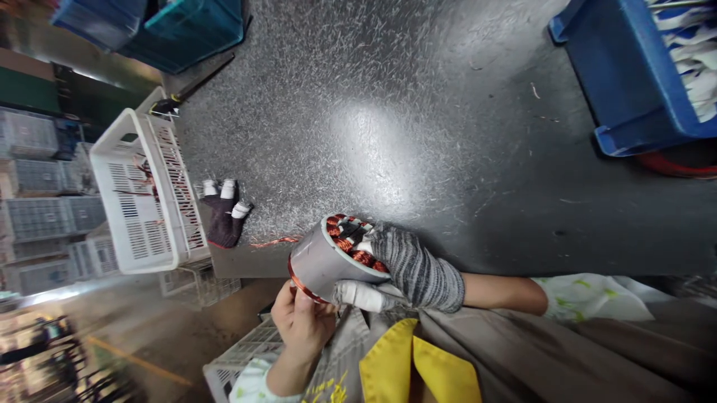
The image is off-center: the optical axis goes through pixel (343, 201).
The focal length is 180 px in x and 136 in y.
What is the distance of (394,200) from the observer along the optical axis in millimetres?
251

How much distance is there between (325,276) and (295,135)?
11.50 inches

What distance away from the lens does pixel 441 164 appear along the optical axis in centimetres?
22.6

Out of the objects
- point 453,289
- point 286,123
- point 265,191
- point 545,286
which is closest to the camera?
point 453,289

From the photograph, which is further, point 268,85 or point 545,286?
point 268,85

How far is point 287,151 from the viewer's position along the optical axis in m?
0.319

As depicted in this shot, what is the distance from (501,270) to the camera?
0.211m

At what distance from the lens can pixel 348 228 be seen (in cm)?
24.3

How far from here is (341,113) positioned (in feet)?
0.890

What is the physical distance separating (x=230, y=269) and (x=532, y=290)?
51.9 cm

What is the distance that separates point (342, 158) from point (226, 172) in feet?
0.924

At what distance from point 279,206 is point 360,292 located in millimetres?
253

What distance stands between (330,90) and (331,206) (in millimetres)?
238

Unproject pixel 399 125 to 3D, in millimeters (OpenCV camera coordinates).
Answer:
(76, -137, 240)

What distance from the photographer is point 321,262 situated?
169mm

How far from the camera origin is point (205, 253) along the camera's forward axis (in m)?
0.514

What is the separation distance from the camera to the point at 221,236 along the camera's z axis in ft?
1.244

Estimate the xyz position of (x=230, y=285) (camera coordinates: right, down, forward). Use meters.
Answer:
(-0.987, 0.974, 1.560)

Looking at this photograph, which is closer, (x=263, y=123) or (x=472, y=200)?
(x=472, y=200)

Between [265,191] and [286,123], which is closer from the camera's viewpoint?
[286,123]

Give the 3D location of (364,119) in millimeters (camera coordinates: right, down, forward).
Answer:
(30, -159, 259)

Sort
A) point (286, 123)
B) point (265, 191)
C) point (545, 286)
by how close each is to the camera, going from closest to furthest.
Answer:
point (545, 286) < point (286, 123) < point (265, 191)

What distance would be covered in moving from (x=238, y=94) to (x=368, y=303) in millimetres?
504
